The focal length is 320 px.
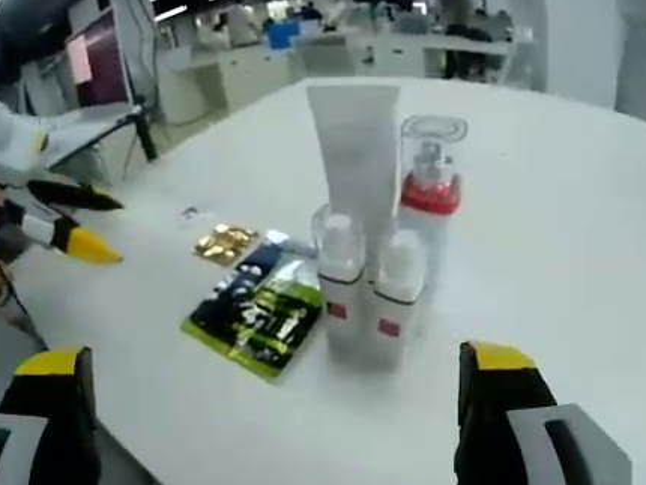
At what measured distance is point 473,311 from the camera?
0.263 metres

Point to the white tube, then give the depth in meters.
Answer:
(353, 164), 0.207 meters

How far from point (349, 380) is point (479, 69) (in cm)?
319.0

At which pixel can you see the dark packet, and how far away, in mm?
(259, 311), 289 mm

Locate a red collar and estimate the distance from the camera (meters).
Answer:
[428,209], 0.185 meters

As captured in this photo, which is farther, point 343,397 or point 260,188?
point 260,188

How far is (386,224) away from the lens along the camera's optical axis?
0.217 metres

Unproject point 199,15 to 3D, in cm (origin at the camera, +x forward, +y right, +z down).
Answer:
(381.5, -185.2, -357.8)

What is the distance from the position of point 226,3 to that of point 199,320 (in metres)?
5.386

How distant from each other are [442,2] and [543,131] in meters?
3.760

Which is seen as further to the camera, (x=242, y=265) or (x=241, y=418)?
(x=242, y=265)

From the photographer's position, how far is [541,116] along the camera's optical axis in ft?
2.020

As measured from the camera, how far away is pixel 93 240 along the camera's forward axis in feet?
0.773

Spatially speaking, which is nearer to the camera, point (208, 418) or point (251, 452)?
point (251, 452)

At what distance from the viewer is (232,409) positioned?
8.53 inches

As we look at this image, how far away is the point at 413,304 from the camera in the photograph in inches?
7.22

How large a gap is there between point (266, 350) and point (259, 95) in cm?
277.5

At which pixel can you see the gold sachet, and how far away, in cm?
[227, 242], 38.2 cm

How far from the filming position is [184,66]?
2790 mm

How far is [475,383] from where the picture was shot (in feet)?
0.263

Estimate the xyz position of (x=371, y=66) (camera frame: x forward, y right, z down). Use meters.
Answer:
(2.155, 0.414, -1.320)
